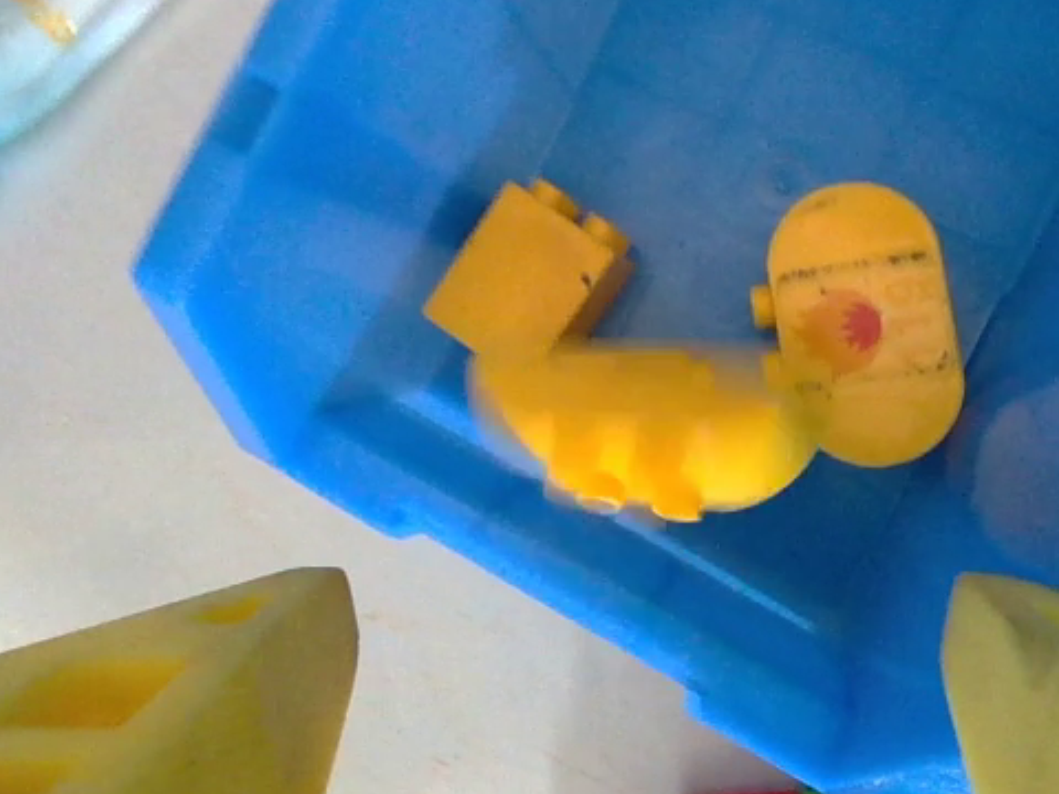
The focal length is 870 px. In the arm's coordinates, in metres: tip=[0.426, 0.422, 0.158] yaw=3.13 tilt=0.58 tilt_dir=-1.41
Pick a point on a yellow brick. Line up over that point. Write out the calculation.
Yellow brick: at (539, 274)
Spot straight below the gripper: (694, 517)
Error right in the image ~ -0.038 m
Error up in the image ~ 0.051 m
Image right, in the arm's axes = (cos(yaw), sin(yaw)) = (cos(3.13), sin(3.13)) = (-1.000, 0.012)
Image up, in the arm's axes = (-sin(yaw), cos(yaw)) = (-0.012, -1.000)
Move = error right * image right + error up * image up = -0.038 * (-1.000, 0.012) + 0.051 * (-0.012, -1.000) = (0.037, -0.051) m
New position = tip + move = (0.426, 0.422) + (0.037, -0.051) = (0.463, 0.371) m
Distance to move = sqrt(0.037**2 + (-0.051)**2) = 0.063 m
Lined up to begin with (within 0.02 m)? 0.063 >= 0.02, so no
